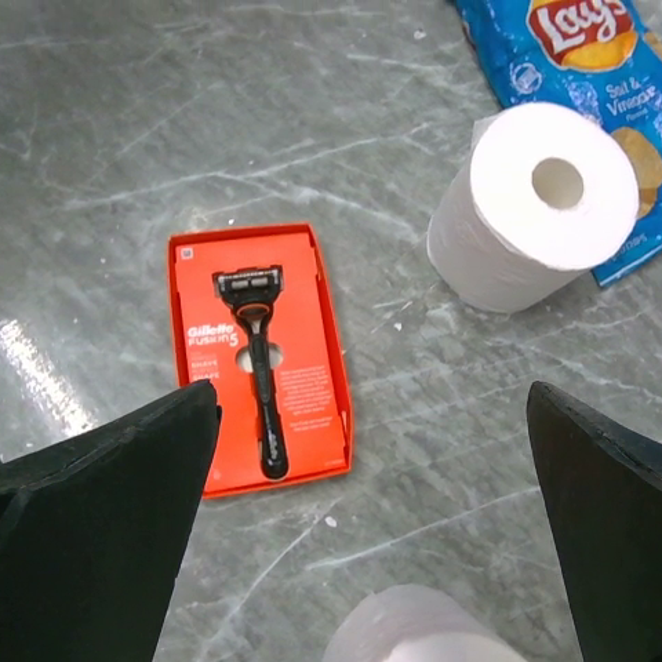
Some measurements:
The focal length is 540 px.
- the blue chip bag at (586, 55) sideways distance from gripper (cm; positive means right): +16
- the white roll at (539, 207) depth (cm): 32
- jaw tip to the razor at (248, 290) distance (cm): 24
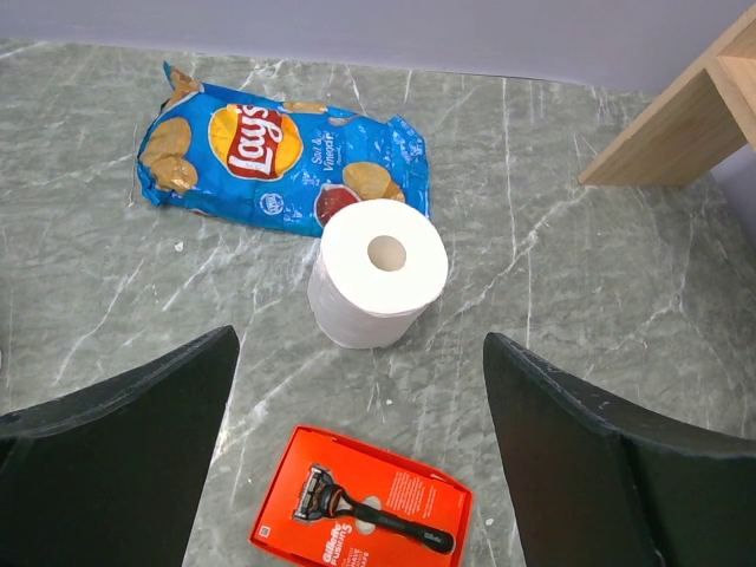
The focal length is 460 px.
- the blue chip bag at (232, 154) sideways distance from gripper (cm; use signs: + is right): -15
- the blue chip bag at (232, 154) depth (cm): 47
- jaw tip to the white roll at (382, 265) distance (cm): 26
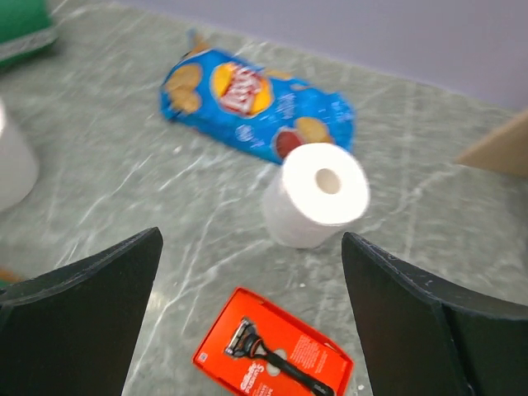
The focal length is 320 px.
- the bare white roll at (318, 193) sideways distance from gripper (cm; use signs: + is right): +7
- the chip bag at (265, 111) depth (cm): 49
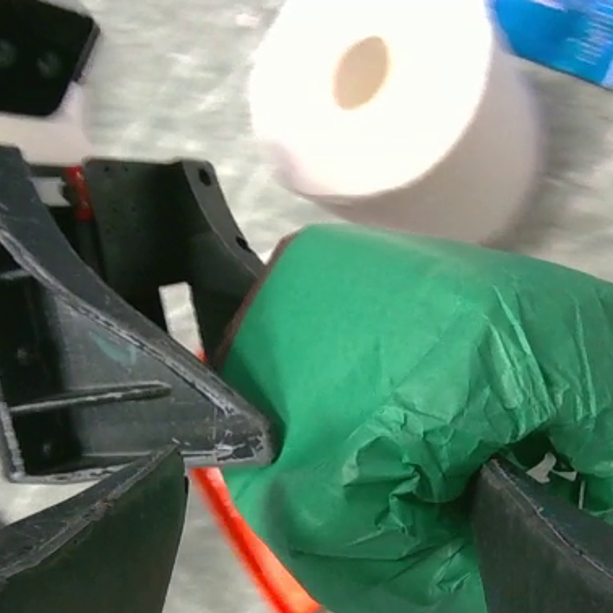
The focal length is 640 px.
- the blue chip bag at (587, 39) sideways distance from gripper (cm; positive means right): +12
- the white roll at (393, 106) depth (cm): 26
